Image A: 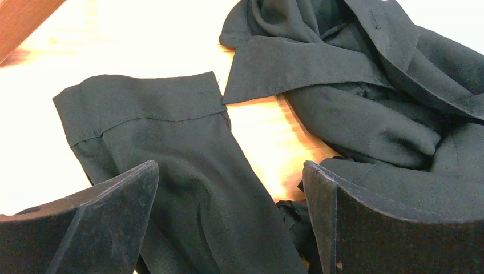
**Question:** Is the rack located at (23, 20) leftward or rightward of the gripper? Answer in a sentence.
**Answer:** Relative to my fingers, the rack located at (23, 20) is on my left.

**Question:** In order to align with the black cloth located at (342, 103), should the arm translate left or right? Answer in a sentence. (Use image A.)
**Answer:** With the gripper as reference, the black cloth located at (342, 103) sits to the right.

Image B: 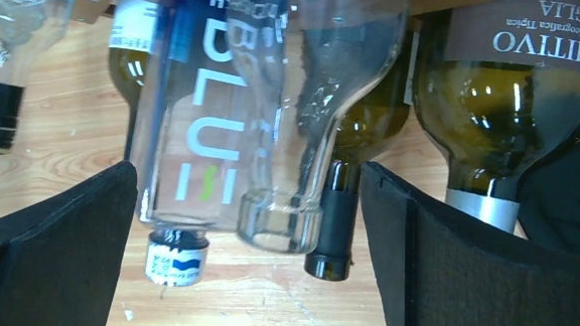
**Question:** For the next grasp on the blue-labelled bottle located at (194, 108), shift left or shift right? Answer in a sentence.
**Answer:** To bring the tool in line with the blue-labelled bottle located at (194, 108), nudge it left.

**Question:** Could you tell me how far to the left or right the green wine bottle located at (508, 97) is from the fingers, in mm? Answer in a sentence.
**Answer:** The left/right gap between the gripper fingers and the green wine bottle located at (508, 97) measures 98 millimetres right.

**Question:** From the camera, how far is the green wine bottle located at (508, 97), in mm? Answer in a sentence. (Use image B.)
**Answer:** The distance from the camera to the green wine bottle located at (508, 97) is 163 millimetres.

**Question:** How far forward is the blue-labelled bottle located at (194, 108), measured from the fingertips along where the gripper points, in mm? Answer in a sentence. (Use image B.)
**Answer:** Along where the gripper points, the separation between its tips and the blue-labelled bottle located at (194, 108) is 61 millimetres.

